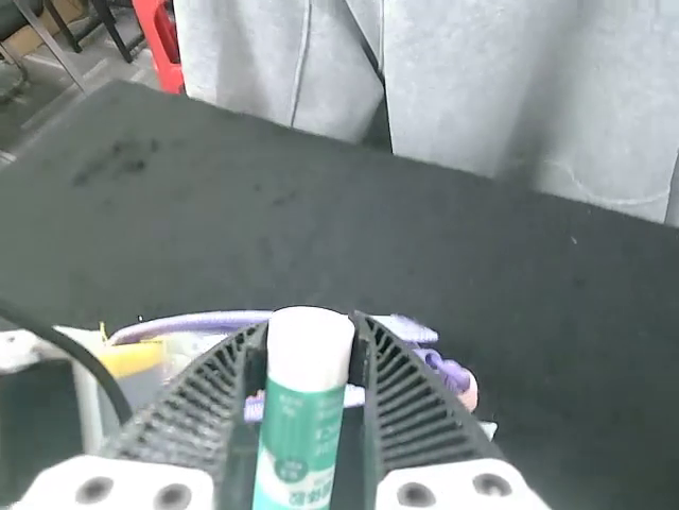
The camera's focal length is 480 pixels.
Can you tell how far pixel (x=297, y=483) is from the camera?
about 124 mm

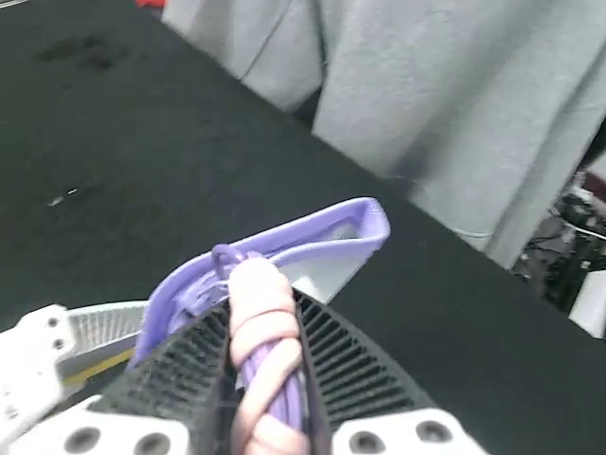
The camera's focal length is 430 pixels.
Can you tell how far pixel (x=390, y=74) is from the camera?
about 521 mm

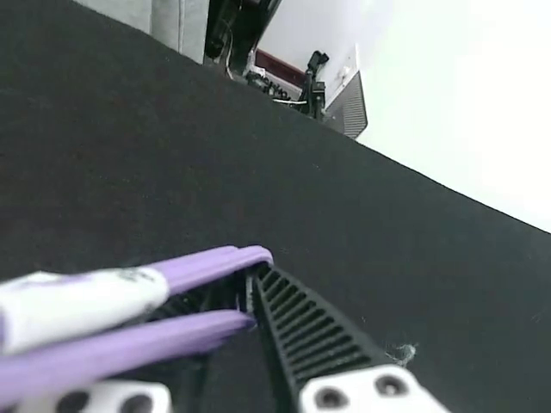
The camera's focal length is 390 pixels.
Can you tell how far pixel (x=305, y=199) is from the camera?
about 225 mm

